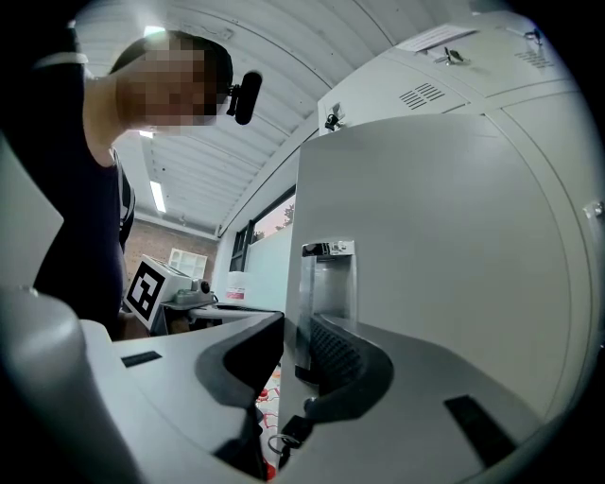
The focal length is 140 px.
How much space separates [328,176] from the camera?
0.123 meters

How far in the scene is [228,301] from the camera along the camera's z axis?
3.918 feet

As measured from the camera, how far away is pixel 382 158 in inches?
4.12

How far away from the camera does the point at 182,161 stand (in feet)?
5.539

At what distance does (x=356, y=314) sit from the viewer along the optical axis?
0.092 metres

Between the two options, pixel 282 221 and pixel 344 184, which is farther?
pixel 282 221

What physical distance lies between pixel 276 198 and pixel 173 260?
129.36 inches

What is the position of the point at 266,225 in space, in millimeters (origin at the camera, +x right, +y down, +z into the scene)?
(-594, -325, 2436)

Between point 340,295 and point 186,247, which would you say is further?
point 186,247

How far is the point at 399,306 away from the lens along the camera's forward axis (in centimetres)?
7.8

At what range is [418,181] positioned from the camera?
0.290 ft

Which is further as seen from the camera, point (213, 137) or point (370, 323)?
point (213, 137)

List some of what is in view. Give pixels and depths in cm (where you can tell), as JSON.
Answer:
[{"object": "recessed latch", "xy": [326, 284], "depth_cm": 10.6}, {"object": "door", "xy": [425, 235], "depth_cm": 7.9}, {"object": "small key ring", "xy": [278, 442]}]

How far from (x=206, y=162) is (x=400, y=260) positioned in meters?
2.599

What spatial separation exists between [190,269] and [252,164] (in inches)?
127.24

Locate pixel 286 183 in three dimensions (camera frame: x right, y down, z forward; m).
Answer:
(-0.186, -0.842, 1.900)

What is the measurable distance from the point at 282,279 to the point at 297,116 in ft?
5.956

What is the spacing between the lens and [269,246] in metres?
2.048
